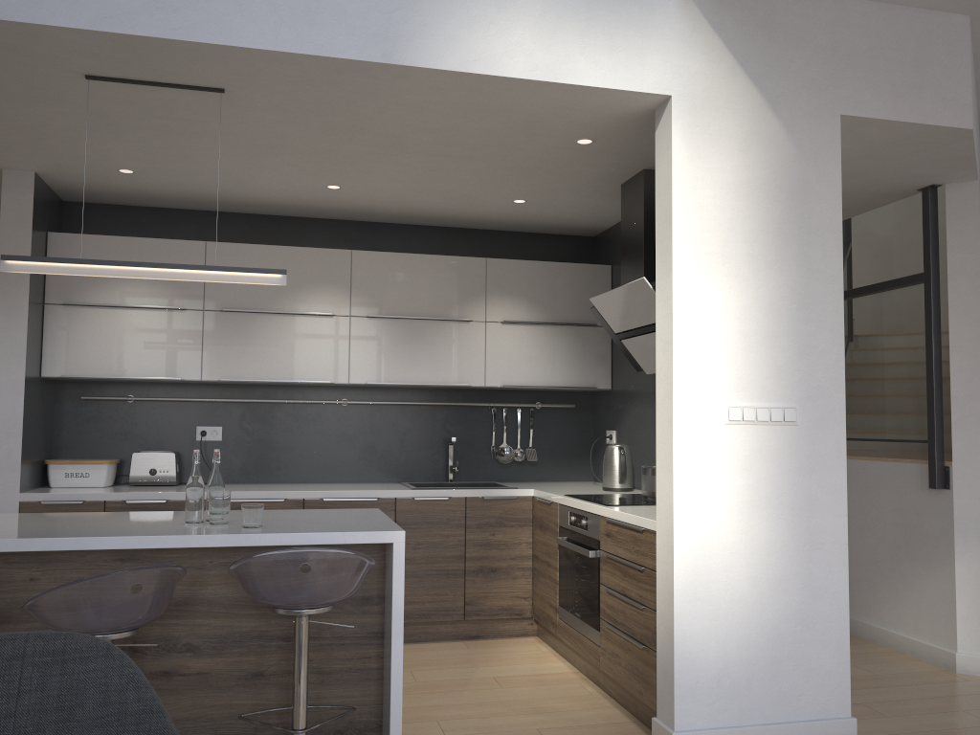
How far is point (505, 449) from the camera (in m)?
5.459
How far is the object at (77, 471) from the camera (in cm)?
476.9
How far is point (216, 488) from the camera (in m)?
2.971
